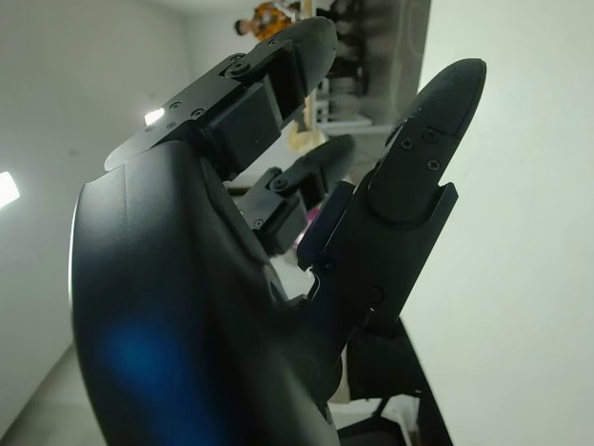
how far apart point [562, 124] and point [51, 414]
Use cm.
Between point [562, 124] and point [51, 414], the distance is 413.7 cm.

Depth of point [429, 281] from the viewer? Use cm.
The camera sees point [429, 281] at a depth of 55.3 cm.

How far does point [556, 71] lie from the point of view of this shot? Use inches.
The camera sees point [556, 71] at a depth of 10.5 in.

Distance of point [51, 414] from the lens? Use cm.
Along the camera's viewing axis, point [51, 414] is 269.5 cm out.

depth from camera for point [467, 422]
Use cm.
Point [467, 422] lies at roughly 45.3 cm from the camera.

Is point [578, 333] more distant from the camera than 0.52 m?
no

